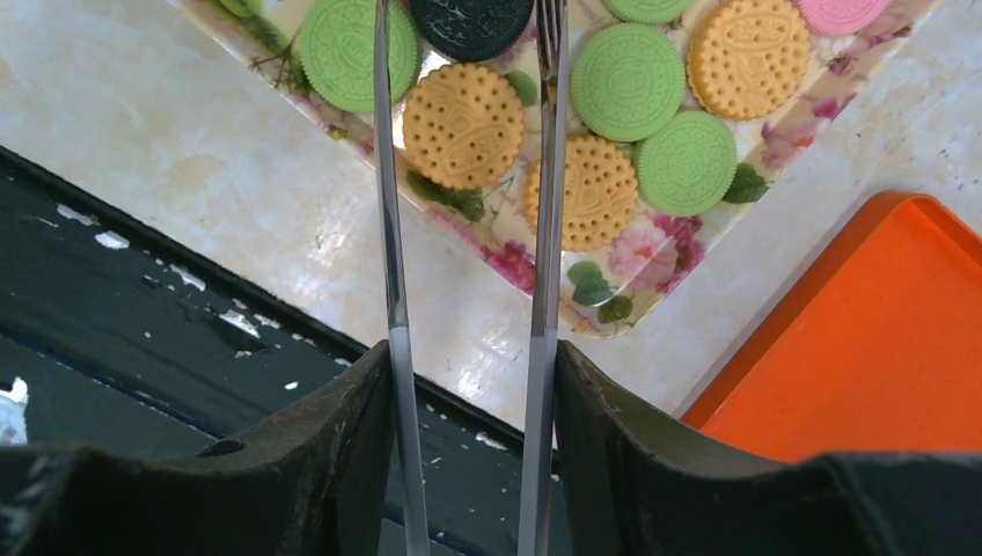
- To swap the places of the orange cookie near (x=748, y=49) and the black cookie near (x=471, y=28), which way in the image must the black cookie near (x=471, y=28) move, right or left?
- right
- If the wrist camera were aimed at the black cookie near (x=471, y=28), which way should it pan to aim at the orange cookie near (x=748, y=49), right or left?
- right
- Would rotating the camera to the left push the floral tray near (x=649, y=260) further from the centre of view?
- yes
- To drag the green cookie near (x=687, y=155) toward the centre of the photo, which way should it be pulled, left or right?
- left
